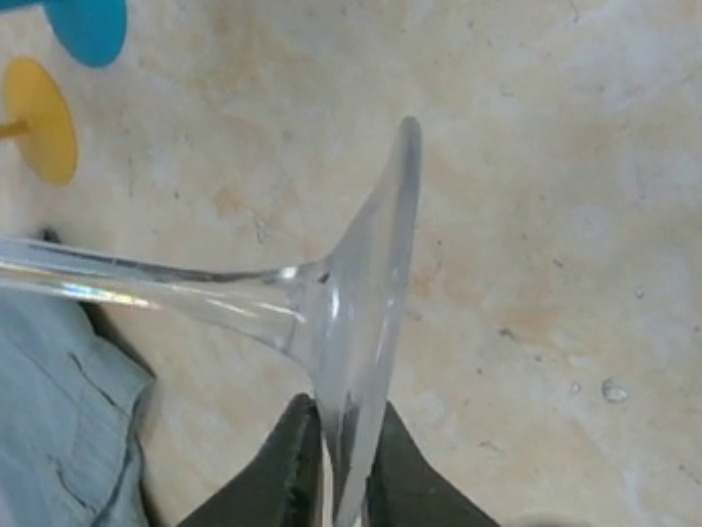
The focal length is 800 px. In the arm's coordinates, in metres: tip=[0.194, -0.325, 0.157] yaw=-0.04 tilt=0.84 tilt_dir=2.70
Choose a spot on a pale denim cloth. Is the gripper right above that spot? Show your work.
Pale denim cloth: at (47, 393)
Going straight down, the gripper lands at: (690, 203)
Offset right in the picture ≈ -0.374 m
Offset up in the picture ≈ -0.242 m
Picture right, in the arm's axes = (cos(yaw), sin(yaw)) = (cos(-0.04), sin(-0.04)) = (0.999, -0.040)
Picture up, in the arm's axes = (-sin(yaw), cos(yaw)) = (0.040, 0.999)
Move = offset right * picture right + offset up * picture up = -0.374 * (0.999, -0.040) + (-0.242) * (0.040, 0.999) = (-0.383, -0.227) m
Target = tip + move = (0.194, -0.325) + (-0.383, -0.227) = (-0.189, -0.552) m
Length of the move = sqrt((-0.383)^2 + (-0.227)^2) = 0.445 m
Lined up (within 0.02 m)? 0.445 >= 0.02, so no
